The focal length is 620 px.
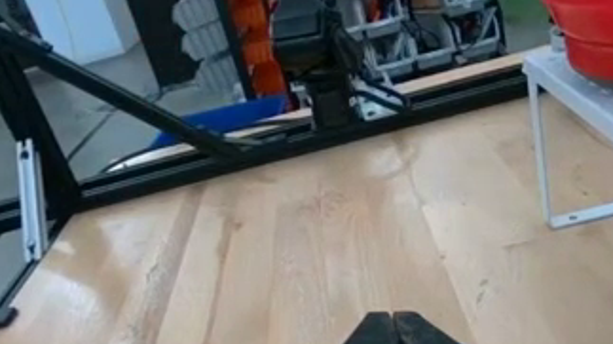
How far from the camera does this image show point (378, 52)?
2.386m

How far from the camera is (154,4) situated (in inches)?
174.38

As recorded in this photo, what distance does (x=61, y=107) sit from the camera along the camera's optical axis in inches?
185.00

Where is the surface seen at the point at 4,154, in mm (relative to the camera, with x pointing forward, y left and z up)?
(3867, 1855, 98)

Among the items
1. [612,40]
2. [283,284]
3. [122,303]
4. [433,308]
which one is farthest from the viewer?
[122,303]

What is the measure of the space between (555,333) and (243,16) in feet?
8.454

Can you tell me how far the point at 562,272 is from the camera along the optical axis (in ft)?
1.381

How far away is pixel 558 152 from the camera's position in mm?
586

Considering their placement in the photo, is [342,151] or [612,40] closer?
[612,40]

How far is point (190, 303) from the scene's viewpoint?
52.0cm

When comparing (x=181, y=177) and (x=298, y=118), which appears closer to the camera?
(x=181, y=177)

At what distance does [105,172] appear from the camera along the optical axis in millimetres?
881

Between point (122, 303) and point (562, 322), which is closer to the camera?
point (562, 322)

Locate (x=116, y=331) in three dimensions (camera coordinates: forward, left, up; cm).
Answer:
(51.0, 15.9, -13.4)

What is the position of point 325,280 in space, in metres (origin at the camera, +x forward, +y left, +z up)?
(0.495, -0.016, -0.088)

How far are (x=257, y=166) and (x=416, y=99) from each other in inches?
8.73

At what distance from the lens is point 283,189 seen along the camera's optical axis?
27.20 inches

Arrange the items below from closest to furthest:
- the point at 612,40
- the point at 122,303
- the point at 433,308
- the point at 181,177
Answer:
the point at 612,40 < the point at 433,308 < the point at 122,303 < the point at 181,177

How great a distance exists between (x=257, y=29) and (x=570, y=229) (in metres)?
2.463

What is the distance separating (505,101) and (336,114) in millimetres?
207

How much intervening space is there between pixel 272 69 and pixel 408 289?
97.85 inches

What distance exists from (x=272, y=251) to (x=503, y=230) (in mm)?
206

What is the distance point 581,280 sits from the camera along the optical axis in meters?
0.407
